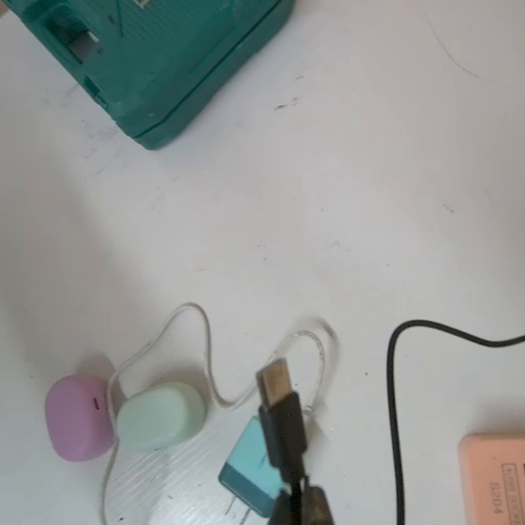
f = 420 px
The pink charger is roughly four centimetres across.
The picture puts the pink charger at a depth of thirty centimetres.
